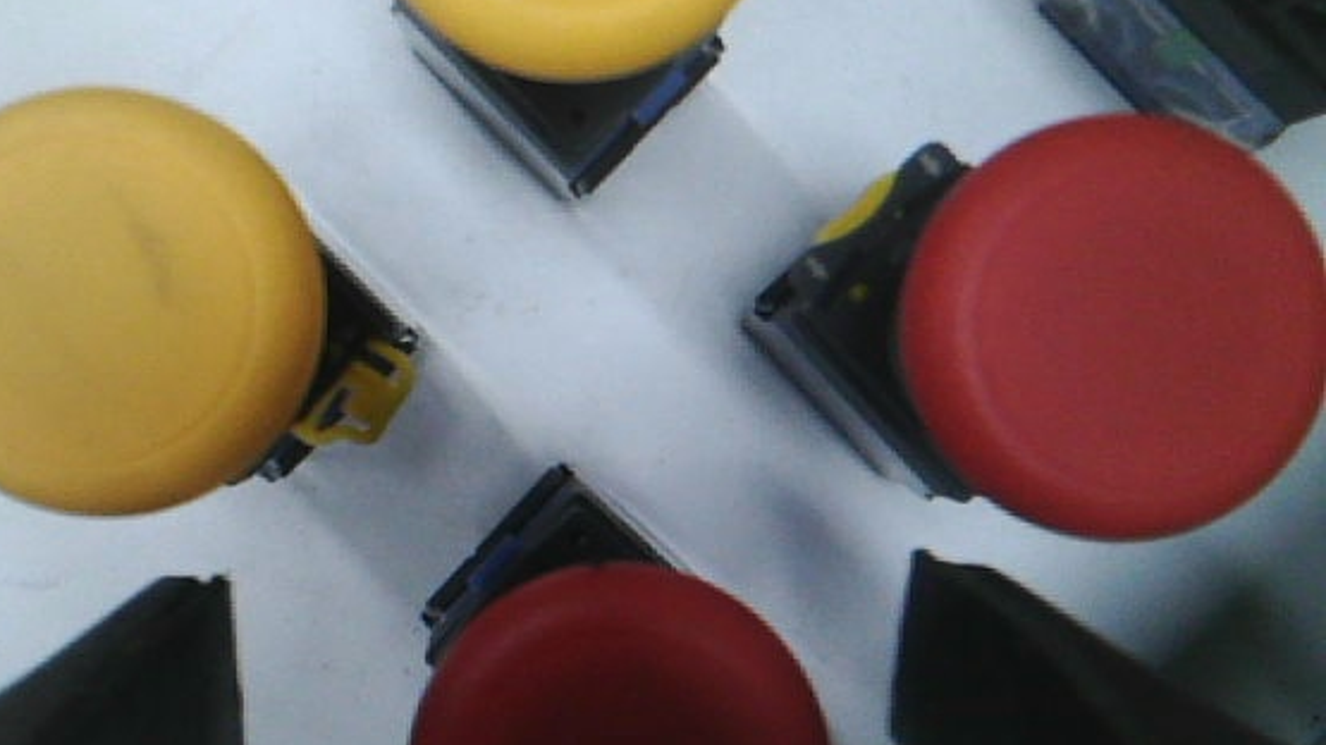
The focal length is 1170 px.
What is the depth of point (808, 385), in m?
0.17
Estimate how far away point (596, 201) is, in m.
0.18
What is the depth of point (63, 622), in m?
0.18
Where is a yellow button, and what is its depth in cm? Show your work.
Location: (101, 287)
Opposite edges: (103, 91), (103, 512)
Apparent size = 512 - 91 = 421 px
True size ≈ 3.7 cm
Depth = focal length × true size / apparent size = 1170 × 3.7 / 421 = 10.3 cm
